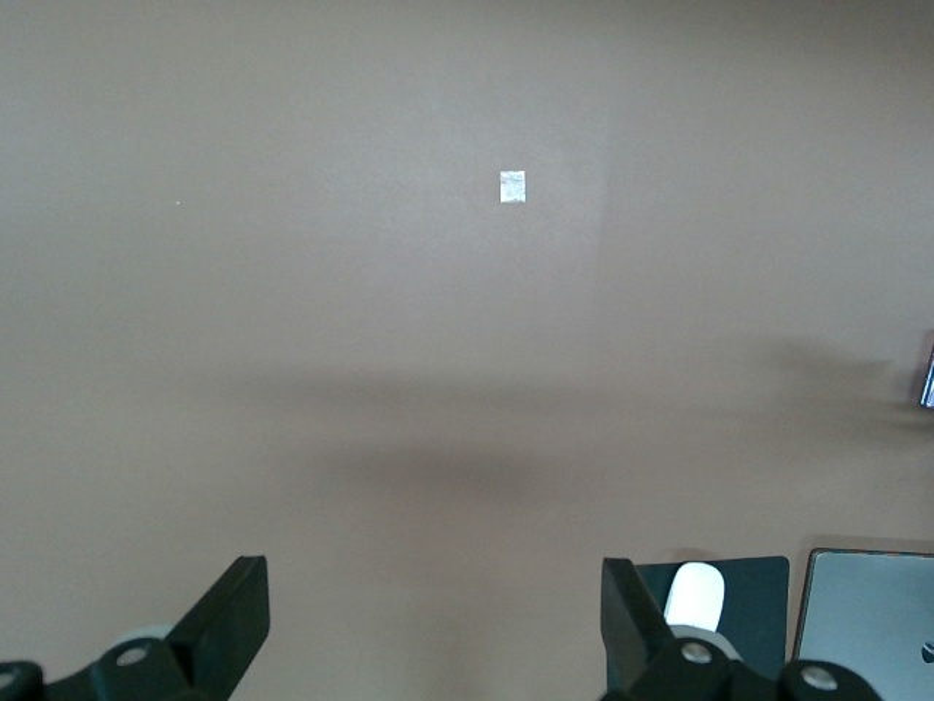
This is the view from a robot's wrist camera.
Operator: What is the position of the silver laptop in millimeters, measured from the camera along the axes x forward, y right, z up?
Robot: 628, 445, -296
Operator: What translation vector, in millimeters, points from the camera to the white mouse? Axes: x forward, y right, z up.
Robot: 612, 245, -261
